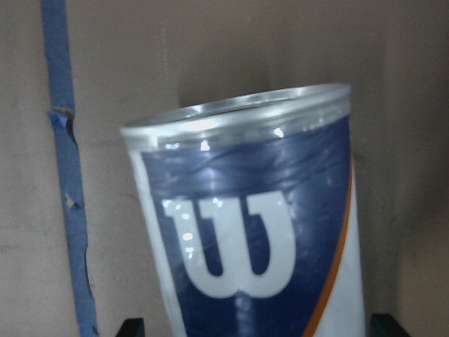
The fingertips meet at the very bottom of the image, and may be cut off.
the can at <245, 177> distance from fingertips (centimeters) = 8
